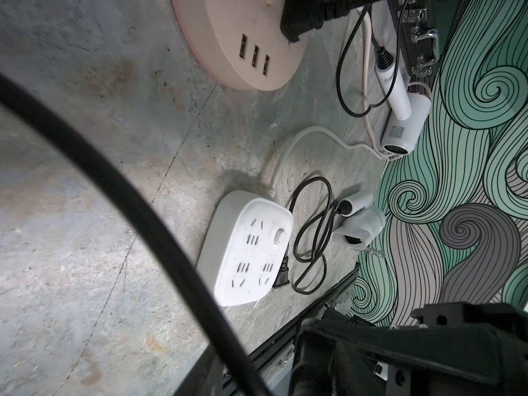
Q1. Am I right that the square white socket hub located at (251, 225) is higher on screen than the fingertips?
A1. yes

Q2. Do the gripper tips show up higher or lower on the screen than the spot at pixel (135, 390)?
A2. higher

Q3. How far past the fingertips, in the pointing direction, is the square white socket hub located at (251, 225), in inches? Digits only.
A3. 4.6

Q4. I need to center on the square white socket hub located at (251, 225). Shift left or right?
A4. left

